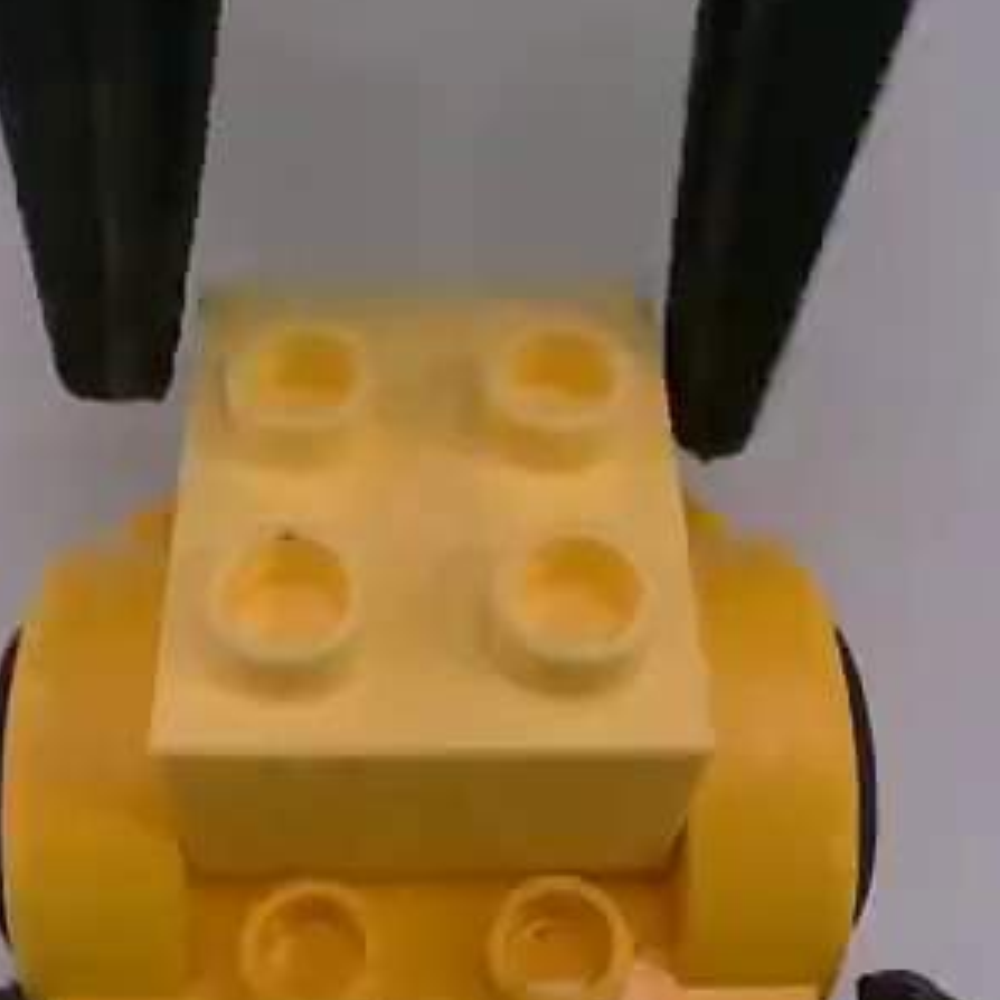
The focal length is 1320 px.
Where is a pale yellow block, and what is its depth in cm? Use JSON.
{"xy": [424, 501], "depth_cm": 8.4}
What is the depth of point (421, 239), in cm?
14.9
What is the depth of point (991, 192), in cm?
15.7
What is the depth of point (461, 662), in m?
0.078
